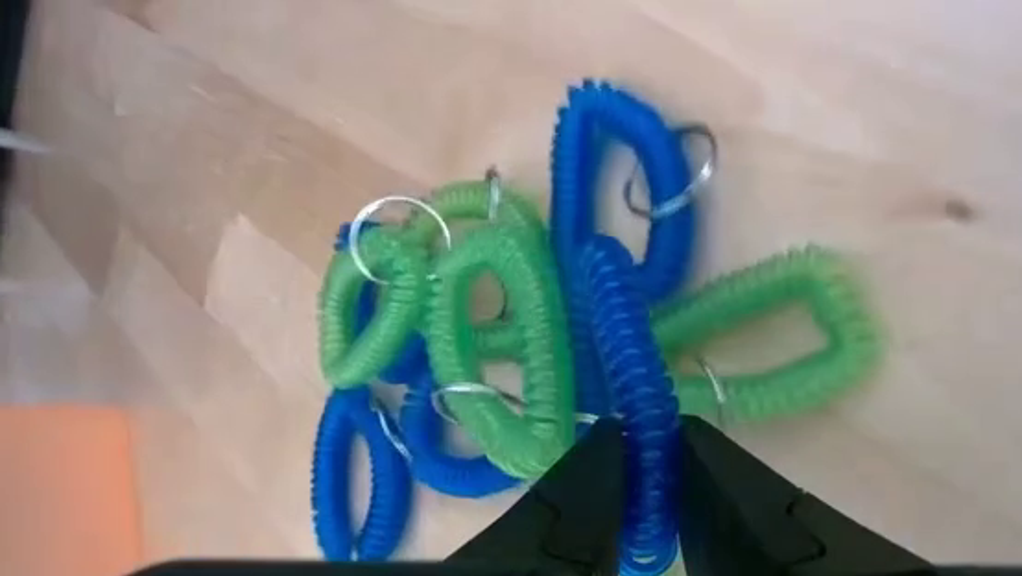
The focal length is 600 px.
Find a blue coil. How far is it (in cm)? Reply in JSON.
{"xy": [646, 405], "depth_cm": 10.1}
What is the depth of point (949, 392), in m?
0.106
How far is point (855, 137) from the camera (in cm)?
11.6
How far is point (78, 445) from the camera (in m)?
0.273
